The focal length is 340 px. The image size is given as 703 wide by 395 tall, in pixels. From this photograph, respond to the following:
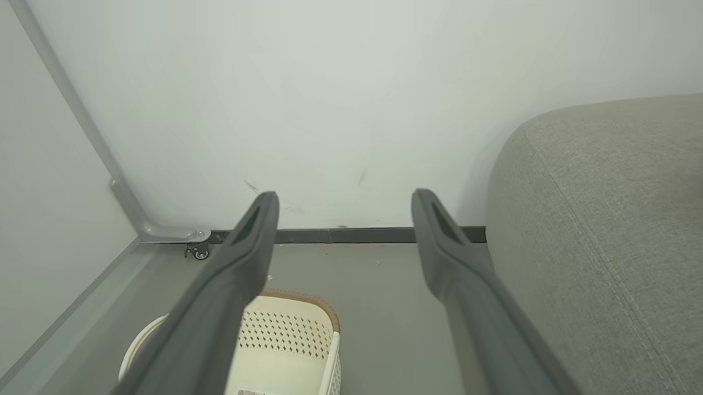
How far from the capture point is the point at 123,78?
615mm

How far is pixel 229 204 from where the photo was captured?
0.77 meters

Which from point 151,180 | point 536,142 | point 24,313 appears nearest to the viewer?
point 536,142

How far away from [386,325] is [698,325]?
1.507 feet

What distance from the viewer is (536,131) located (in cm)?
44.7

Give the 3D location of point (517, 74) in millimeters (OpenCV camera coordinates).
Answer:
(251, -187, 517)

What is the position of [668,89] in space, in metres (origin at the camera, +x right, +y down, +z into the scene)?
(0.462, -0.157, 0.496)

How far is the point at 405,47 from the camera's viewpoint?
0.52 meters

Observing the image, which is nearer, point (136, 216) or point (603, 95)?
point (603, 95)

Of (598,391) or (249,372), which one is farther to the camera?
(249,372)

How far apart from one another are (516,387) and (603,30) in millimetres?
578

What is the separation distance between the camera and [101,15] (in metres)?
0.55

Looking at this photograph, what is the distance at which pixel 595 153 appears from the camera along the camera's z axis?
0.36m

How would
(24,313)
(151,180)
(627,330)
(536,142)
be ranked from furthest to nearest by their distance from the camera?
(151,180), (24,313), (536,142), (627,330)

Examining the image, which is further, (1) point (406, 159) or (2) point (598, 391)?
(1) point (406, 159)

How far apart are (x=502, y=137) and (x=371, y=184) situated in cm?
24.7

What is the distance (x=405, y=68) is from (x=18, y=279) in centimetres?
77.5

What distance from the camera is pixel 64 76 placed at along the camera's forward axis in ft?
2.04

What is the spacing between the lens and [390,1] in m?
0.48

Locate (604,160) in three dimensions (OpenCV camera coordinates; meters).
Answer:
(0.253, -0.037, 0.346)

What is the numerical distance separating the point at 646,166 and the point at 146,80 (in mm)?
755

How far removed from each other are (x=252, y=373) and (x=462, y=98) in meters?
0.58

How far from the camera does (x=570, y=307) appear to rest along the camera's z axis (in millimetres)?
288
